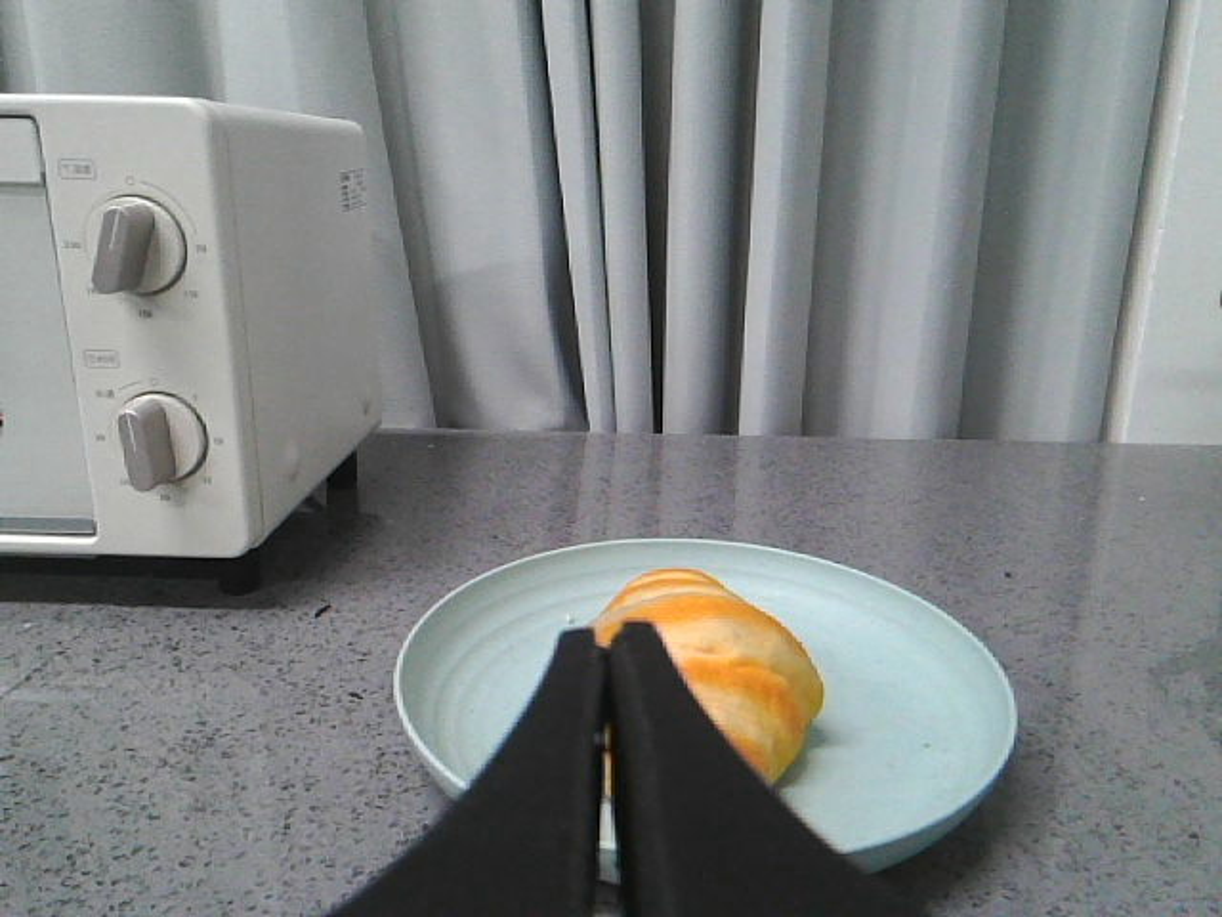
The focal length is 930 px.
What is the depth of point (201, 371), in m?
0.365
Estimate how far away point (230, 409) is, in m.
0.370
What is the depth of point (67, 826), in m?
0.269
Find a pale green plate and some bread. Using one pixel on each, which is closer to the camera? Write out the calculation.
Pale green plate: pixel (917, 725), depth ≈ 31.7 cm
Bread: pixel (718, 660), depth ≈ 28.2 cm
Comparison: 28.2 < 31.7
Closer to the camera: bread
